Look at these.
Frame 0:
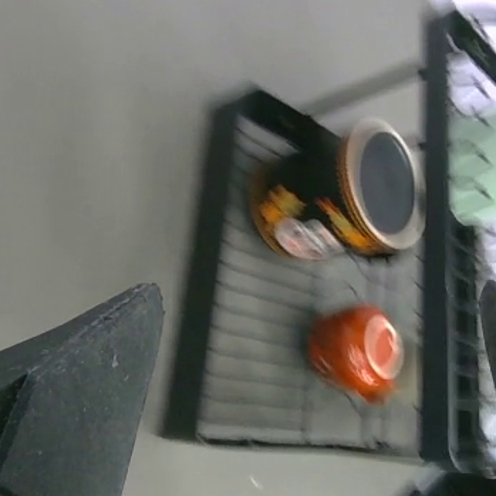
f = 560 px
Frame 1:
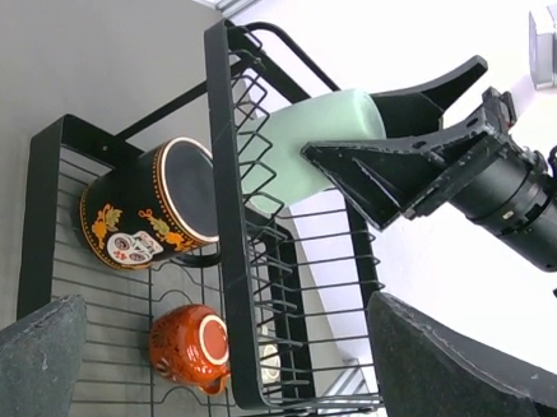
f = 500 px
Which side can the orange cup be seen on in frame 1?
Left.
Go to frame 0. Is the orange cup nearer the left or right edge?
Right.
